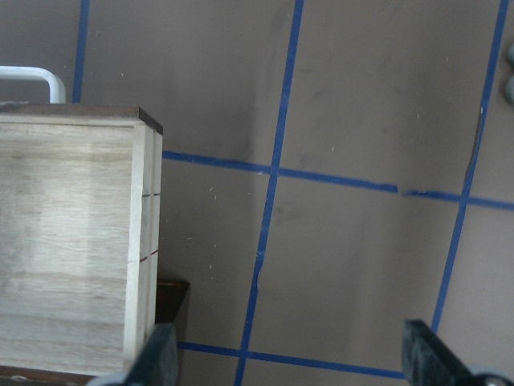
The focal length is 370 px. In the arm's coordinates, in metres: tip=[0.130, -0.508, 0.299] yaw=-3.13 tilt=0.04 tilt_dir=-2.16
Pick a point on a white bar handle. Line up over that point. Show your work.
White bar handle: at (8, 71)
Going straight down, the gripper lands at: (264, 224)
Offset right in the picture ≈ -0.211 m
Offset up in the picture ≈ 0.152 m
Picture right, in the arm's axes = (cos(yaw), sin(yaw)) = (cos(-3.13), sin(-3.13)) = (-1.000, -0.012)
Picture up, in the arm's axes = (-sin(yaw), cos(yaw)) = (0.012, -1.000)
Move = offset right × picture right + offset up × picture up = -0.211 × (-1.000, -0.012) + 0.152 × (0.012, -1.000) = (0.213, -0.149) m
Goal = tip + move = (0.130, -0.508) + (0.213, -0.149) = (0.343, -0.657) m
Distance to move = √(0.213² + (-0.149)²) = 0.260 m
Lined up already (within 0.02 m)? 0.260 ≥ 0.02, so no
